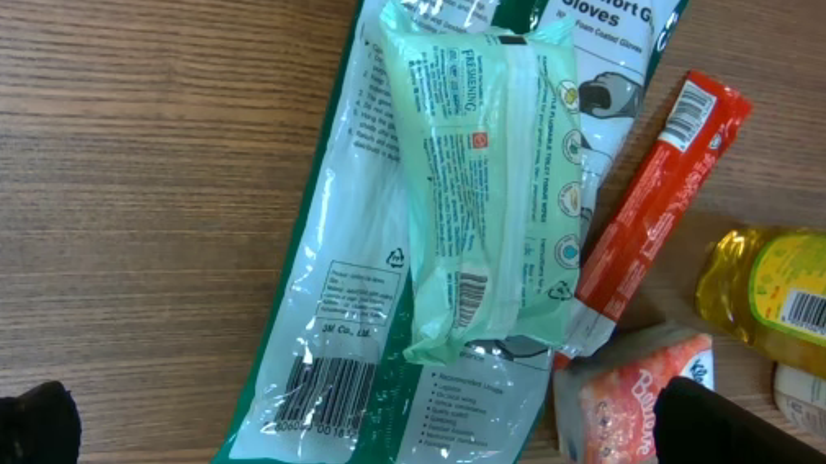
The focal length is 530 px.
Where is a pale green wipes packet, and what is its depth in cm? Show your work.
Location: (484, 90)
Opposite edges: (478, 34), (498, 339)
Apparent size = sqrt((498 - 478)^2 + (339 - 34)^2) = 306 px
Real size ≈ 11.1 cm
Distance from the camera = focal length * real size / apparent size = 530 * 11.1 / 306 = 19.2 cm
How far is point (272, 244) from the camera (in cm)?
20.7
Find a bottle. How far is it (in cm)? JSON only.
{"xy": [797, 286], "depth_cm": 23.1}
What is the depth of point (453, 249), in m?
0.18
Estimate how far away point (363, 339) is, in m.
0.21
